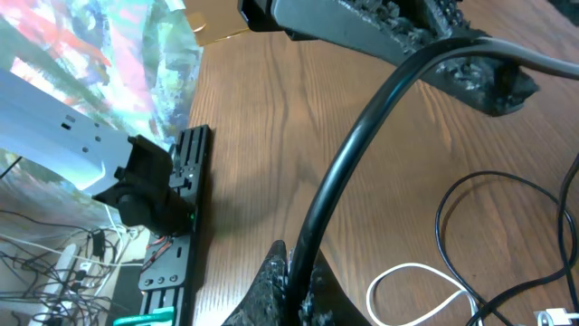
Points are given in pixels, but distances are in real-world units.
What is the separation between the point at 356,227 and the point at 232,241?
7.03 inches

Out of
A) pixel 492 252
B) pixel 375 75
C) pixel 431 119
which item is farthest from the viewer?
pixel 375 75

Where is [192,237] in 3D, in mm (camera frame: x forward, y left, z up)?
(416, 134, -109)

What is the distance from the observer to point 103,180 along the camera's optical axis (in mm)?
310

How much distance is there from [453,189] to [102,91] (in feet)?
3.297

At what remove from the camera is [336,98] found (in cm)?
55.0

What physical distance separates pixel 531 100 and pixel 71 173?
0.616 meters

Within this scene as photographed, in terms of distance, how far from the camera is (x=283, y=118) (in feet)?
1.813

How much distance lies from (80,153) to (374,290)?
1.147ft

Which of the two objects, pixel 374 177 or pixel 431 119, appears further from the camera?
pixel 431 119

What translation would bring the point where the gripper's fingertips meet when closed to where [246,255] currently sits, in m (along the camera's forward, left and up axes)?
(0.312, 0.056, -0.096)

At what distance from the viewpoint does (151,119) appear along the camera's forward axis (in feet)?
3.392

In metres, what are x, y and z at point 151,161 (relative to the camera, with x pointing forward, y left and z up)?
(0.358, 0.166, 0.000)

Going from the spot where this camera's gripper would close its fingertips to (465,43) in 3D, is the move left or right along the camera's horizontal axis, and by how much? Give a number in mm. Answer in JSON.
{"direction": "right", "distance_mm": 56}

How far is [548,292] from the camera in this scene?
298 mm

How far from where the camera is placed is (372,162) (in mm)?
445

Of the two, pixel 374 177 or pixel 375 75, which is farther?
pixel 375 75

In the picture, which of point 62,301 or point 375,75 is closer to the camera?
point 375,75

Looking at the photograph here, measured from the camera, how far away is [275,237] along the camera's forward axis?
16.23 inches

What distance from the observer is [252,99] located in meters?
0.613

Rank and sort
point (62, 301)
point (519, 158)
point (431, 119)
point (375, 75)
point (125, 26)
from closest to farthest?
point (519, 158)
point (431, 119)
point (375, 75)
point (125, 26)
point (62, 301)

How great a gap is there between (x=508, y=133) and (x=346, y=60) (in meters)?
0.323

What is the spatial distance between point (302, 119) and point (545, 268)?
38.8cm

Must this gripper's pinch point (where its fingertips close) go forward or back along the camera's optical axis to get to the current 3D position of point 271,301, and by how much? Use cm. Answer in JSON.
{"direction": "back", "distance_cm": 3.6}

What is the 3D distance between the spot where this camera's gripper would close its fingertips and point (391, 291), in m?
0.292

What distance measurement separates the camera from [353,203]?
41.4cm

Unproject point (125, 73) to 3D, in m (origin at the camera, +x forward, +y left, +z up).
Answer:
(0.883, 0.489, 0.265)
